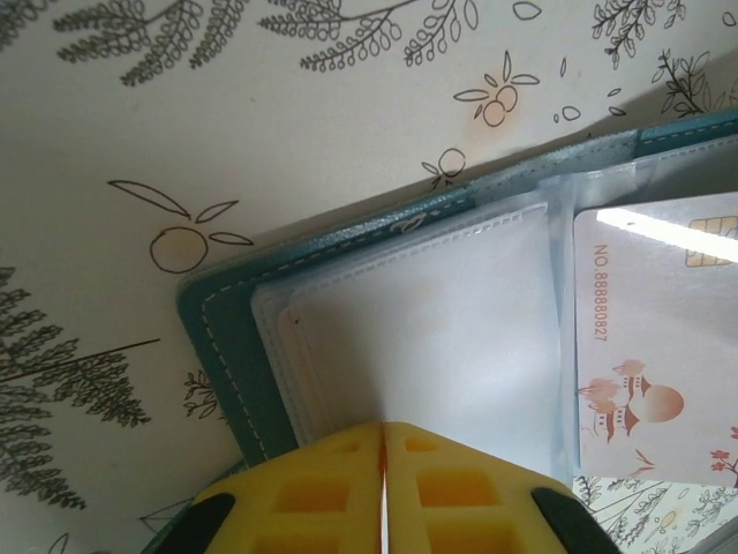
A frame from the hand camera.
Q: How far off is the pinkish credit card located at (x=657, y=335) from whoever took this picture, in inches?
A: 4.2in.
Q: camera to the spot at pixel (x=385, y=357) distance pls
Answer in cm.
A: I'd say 9.1cm.
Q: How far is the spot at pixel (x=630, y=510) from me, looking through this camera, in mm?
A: Depth: 175mm.
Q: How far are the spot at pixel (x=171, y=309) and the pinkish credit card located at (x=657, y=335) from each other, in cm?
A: Roughly 10.7cm.
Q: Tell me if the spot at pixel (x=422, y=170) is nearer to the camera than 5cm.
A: No.
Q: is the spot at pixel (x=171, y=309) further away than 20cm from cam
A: No.
